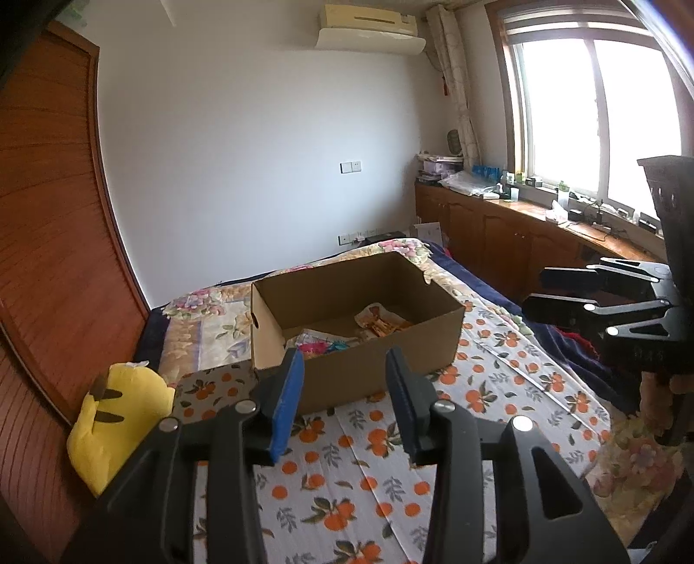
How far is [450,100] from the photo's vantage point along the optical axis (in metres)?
1.85

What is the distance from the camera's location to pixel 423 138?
204.1 centimetres

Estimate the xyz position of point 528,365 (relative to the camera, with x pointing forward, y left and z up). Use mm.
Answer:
(384, -333, -141)

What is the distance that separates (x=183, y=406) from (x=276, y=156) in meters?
1.83

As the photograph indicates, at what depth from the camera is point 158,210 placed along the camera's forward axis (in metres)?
1.59

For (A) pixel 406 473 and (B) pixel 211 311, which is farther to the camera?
(B) pixel 211 311

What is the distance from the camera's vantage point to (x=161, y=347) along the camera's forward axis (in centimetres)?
80.1

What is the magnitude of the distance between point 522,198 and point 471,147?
1.953ft

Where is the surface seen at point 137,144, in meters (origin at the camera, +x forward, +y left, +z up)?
(1.293, 1.528, 1.056)

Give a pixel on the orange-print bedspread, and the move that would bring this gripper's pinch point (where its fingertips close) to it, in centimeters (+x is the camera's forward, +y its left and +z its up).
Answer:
(498,382), offset (24.1, -25.6, -12.3)

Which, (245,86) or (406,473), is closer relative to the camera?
(406,473)

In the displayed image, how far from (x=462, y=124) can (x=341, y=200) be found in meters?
1.20

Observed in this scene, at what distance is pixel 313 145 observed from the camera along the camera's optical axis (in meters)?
1.81

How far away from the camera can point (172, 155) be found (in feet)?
4.79

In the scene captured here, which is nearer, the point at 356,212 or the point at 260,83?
the point at 260,83

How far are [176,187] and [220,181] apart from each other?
35.4 centimetres

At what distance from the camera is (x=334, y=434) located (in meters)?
0.34

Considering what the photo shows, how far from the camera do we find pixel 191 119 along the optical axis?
4.561ft
